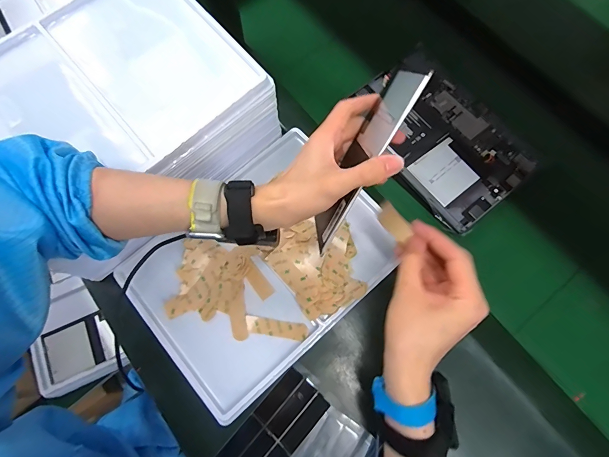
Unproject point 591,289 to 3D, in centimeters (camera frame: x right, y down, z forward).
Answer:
(43.1, 9.1, 52.1)

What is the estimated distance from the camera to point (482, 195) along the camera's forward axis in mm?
472

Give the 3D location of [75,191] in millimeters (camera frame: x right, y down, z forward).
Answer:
(-193, -31, 292)

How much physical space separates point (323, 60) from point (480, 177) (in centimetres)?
34.1

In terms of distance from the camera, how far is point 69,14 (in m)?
0.416

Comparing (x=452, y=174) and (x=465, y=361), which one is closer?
(x=465, y=361)

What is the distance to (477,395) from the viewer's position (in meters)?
0.413

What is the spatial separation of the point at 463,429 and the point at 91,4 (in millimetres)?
666

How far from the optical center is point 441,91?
1.704ft

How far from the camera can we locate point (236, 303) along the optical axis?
17.25 inches

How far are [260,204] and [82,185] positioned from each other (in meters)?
0.153

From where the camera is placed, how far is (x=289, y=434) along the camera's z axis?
0.404 metres

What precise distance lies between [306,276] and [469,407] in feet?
0.809

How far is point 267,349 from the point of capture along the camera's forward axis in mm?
424

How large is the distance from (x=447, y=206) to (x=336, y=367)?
0.837 feet

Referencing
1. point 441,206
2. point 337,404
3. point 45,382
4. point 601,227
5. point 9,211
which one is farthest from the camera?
point 45,382

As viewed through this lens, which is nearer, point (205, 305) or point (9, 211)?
point (9, 211)

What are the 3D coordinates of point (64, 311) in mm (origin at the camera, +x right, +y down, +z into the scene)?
(-442, 152, 639)

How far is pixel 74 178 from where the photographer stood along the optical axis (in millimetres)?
295

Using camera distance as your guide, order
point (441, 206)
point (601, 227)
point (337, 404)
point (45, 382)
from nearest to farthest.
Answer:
point (337, 404), point (441, 206), point (601, 227), point (45, 382)

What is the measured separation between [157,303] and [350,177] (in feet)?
1.008

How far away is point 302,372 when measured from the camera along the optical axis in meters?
0.424

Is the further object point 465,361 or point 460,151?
point 460,151
